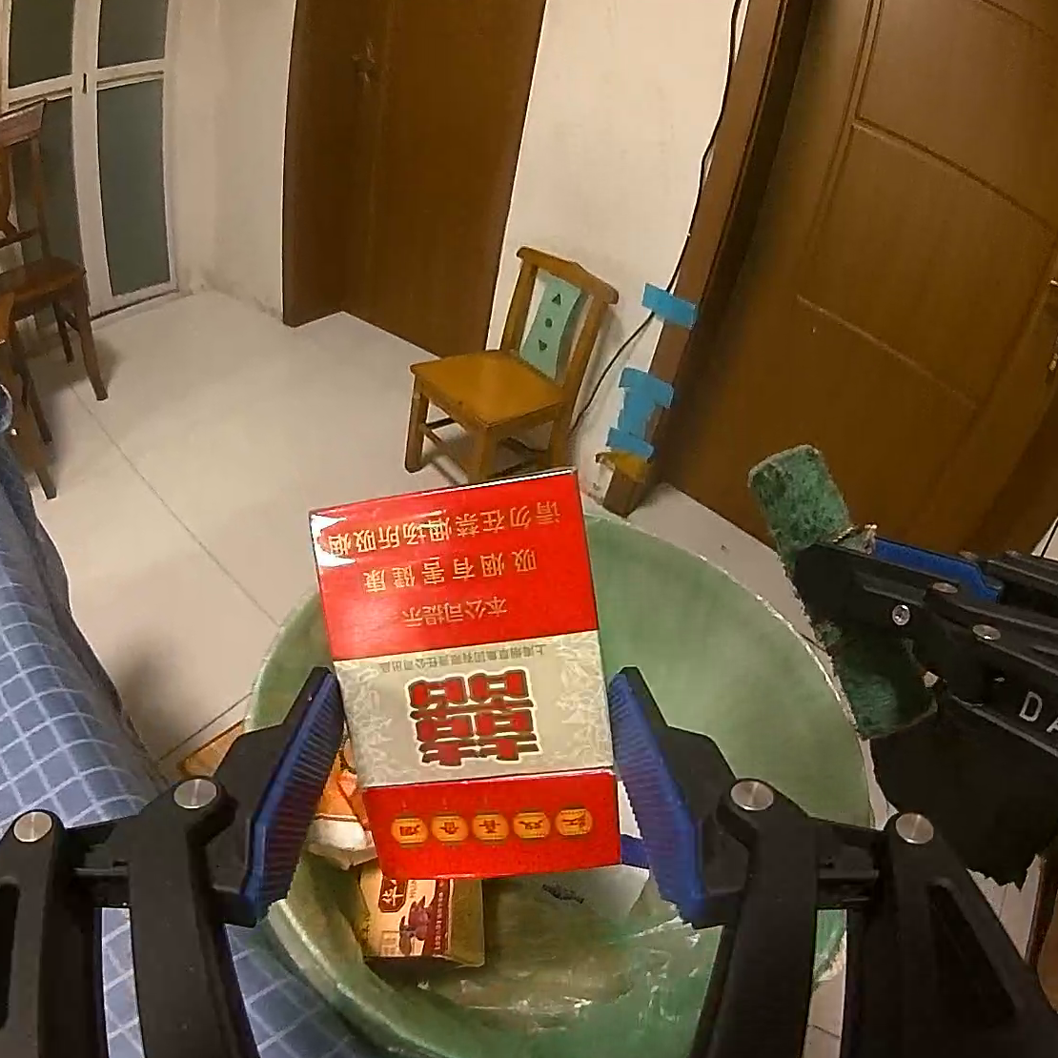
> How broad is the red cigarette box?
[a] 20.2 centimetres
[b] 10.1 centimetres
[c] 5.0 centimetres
c
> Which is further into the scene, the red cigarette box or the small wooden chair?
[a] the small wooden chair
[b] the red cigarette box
a
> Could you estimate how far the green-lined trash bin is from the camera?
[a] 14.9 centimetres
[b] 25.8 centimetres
b
